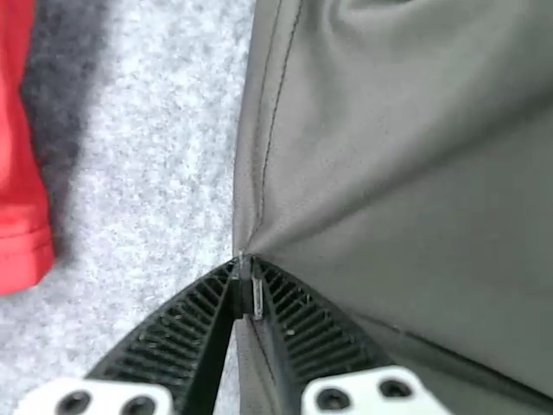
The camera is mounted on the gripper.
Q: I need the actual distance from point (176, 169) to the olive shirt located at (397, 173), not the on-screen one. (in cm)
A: Around 7.9 centimetres.
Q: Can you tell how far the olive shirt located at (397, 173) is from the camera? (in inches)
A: Around 5.2 inches.
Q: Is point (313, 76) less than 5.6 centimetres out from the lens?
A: Nope.
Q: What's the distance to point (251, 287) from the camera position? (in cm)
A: Around 12.0 centimetres.
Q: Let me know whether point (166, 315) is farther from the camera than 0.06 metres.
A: Yep.
